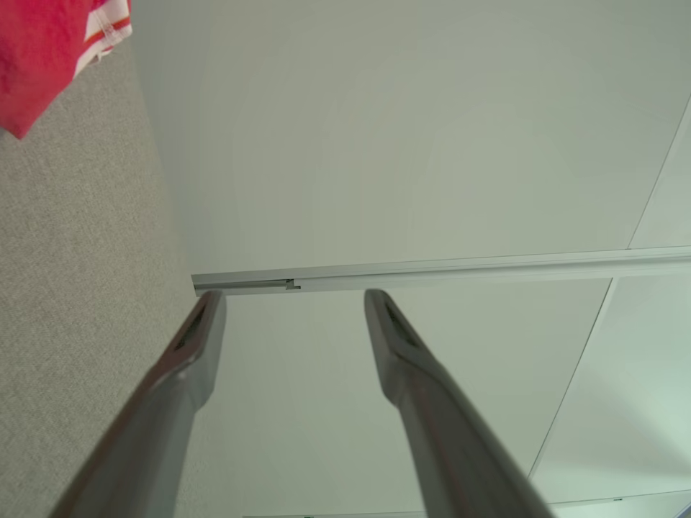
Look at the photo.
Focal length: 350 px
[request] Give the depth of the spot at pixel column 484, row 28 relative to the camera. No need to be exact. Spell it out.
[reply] sixty-three centimetres
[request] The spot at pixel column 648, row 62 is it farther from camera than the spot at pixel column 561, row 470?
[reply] no
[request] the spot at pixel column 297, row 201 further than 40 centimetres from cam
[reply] yes
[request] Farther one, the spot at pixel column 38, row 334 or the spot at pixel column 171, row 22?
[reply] the spot at pixel column 171, row 22
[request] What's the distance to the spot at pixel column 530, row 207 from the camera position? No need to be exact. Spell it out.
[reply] eighty-one centimetres
